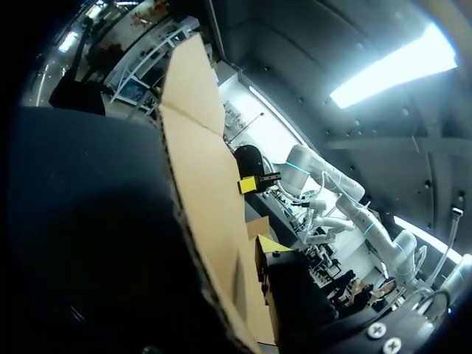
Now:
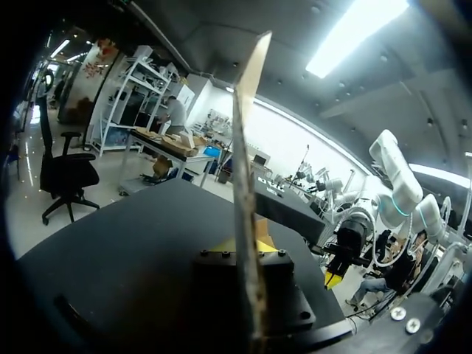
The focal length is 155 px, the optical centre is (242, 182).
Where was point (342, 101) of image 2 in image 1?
[352, 138]
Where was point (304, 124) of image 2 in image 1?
[308, 147]
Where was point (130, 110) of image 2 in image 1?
[154, 72]
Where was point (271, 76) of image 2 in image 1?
[295, 91]
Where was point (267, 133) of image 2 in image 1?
[270, 143]
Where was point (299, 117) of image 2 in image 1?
[306, 139]
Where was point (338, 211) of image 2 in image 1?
[312, 234]
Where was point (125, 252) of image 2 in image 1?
[117, 153]
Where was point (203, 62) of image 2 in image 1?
[239, 55]
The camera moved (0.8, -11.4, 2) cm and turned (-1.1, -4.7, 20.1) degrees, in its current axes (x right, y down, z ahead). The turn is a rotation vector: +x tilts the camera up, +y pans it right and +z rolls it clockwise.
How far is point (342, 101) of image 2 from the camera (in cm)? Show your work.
Same point in image 1: (352, 138)
Lens distortion: too large to triangulate
Depth ≈ 255.3 cm
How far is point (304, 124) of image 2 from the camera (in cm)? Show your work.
Same point in image 1: (308, 147)
Lens distortion: too large to triangulate
Depth ≈ 437.4 cm
